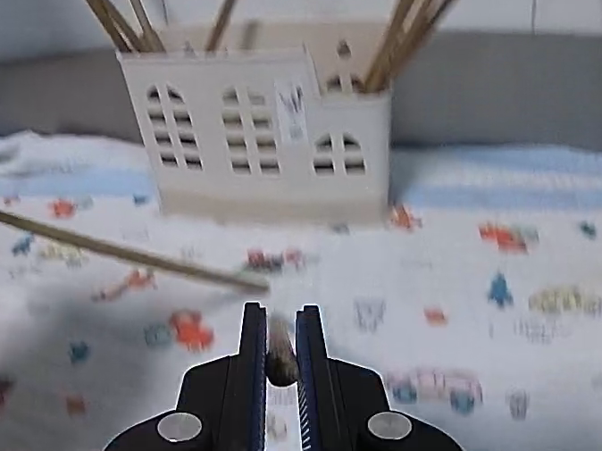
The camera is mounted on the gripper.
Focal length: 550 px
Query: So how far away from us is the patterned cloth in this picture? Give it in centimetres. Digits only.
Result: 30.3
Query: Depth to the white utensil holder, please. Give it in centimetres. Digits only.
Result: 38.0
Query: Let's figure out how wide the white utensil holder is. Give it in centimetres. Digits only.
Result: 18.6
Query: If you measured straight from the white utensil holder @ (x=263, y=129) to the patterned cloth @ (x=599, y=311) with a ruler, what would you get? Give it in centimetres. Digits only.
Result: 25.9
